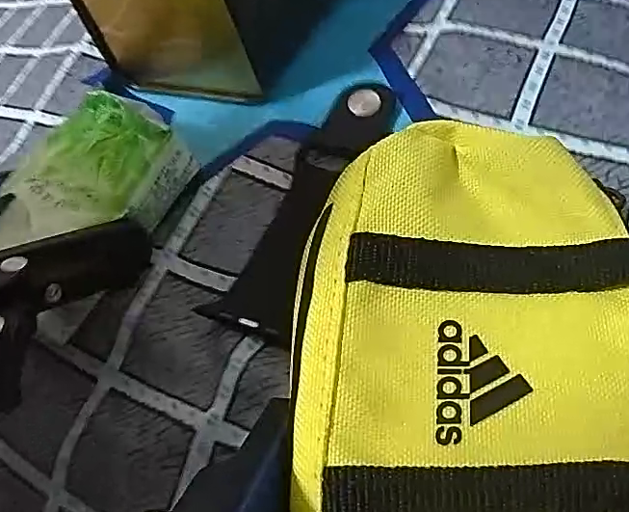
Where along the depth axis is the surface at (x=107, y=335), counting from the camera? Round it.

7 inches

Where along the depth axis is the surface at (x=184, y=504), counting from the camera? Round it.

3 inches

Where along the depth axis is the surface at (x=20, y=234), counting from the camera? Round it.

7 inches

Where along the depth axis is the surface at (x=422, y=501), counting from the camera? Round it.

4 inches

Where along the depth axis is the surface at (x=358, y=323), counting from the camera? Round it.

4 inches

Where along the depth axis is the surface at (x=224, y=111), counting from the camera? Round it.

8 inches

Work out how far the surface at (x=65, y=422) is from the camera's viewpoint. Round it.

6 inches

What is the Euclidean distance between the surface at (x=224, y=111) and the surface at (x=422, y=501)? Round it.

6 inches

